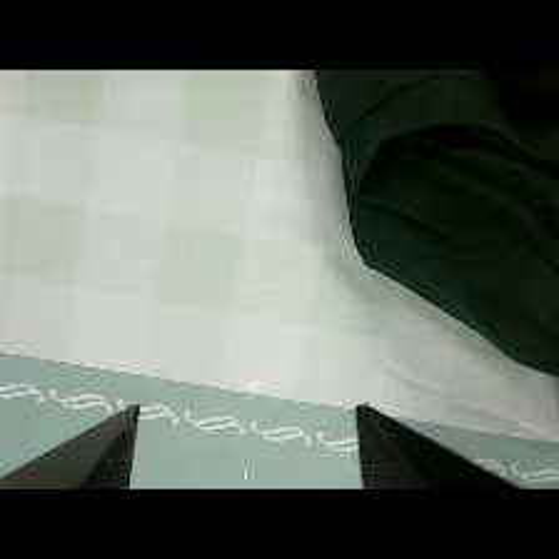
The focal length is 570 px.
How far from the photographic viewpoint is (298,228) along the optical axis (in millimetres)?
299

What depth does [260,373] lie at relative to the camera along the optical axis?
30.7cm

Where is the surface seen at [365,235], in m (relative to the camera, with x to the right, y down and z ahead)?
(0.060, -0.037, 0.281)

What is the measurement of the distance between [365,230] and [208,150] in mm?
90

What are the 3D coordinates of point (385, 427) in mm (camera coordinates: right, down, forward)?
(43, 36, 173)

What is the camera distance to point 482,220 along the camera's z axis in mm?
269

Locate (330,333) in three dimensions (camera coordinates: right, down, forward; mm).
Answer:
(47, 12, 306)

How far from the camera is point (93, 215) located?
0.295m

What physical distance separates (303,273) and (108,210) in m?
0.106

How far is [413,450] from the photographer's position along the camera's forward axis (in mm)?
155

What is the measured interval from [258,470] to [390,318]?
0.110 m

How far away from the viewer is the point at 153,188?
29.5 centimetres

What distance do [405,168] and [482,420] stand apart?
14.5cm

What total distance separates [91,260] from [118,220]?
2.5cm

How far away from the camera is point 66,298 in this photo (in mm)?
300

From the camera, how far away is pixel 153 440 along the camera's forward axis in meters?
0.309

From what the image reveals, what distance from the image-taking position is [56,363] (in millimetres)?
303

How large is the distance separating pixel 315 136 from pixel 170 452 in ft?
0.606
